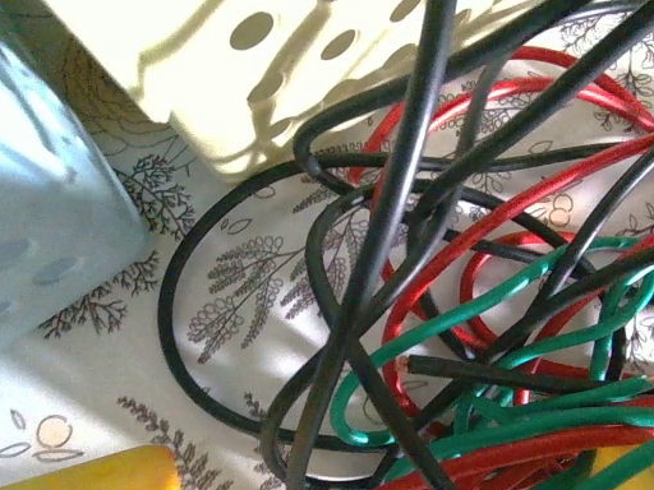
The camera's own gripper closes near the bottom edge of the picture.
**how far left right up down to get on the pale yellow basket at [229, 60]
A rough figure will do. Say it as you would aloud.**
left by twenty-three millimetres, up by seventy millimetres

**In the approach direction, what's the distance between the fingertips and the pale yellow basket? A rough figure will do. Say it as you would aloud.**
ten millimetres

